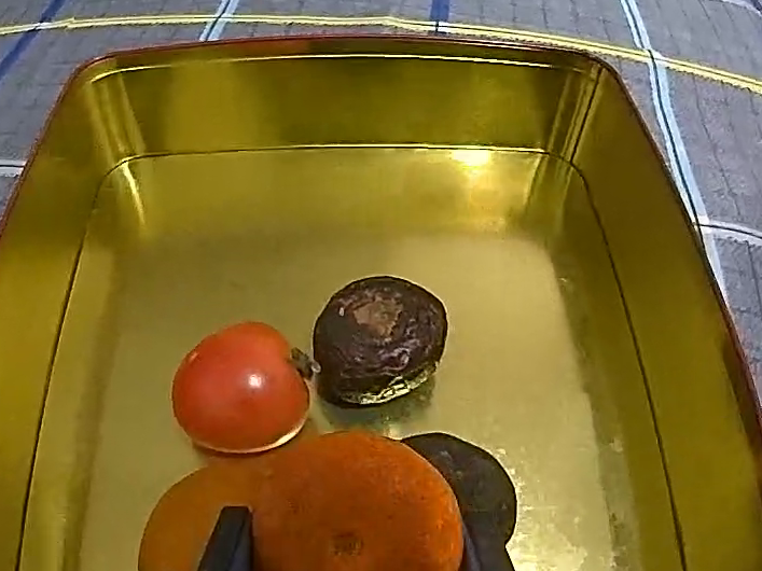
Viewing this photo the right way up, on which side of the reddish-orange fruit @ <359, 531> does the red tomato @ <239, 395> appear: left or right?
A) left B) right
=> A
Which piece, right or left, would the red tomato @ <239, 395> land in if the picture were sliced top to bottom at a point between the red tomato @ <239, 395> and the dark brown fruit @ <383, 328>?
A) left B) right
=> A
Stretching a string straight from the camera to each, which of the dark brown fruit @ <383, 328> or the reddish-orange fruit @ <359, 531> needs more string?
A) the reddish-orange fruit B) the dark brown fruit
=> B
To make 'the reddish-orange fruit @ <359, 531> is ___ the camera than the red tomato @ <239, 395>' true, which would you put in the blank, farther from or closer to?
A) farther from B) closer to
=> B
